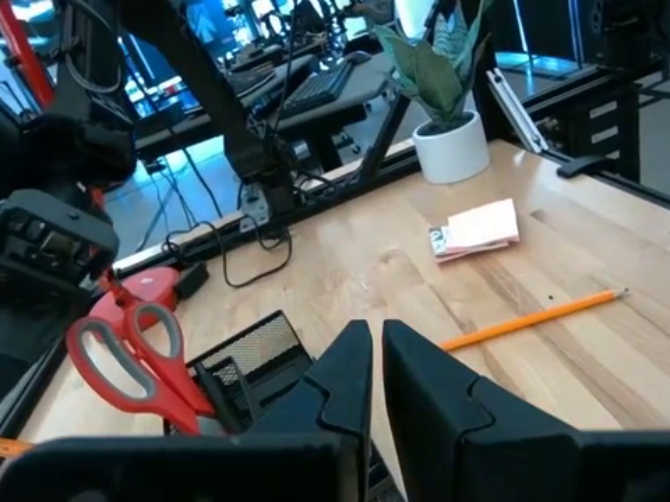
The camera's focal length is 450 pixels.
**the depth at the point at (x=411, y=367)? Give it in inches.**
3.2 inches.

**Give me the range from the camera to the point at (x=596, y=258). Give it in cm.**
40.3 centimeters.

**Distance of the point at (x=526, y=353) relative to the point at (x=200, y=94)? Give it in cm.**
50.4 centimeters.

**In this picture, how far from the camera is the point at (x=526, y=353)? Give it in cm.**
34.3 centimeters.

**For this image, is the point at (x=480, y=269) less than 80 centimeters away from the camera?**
Yes.

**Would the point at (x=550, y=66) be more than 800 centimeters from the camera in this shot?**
No.

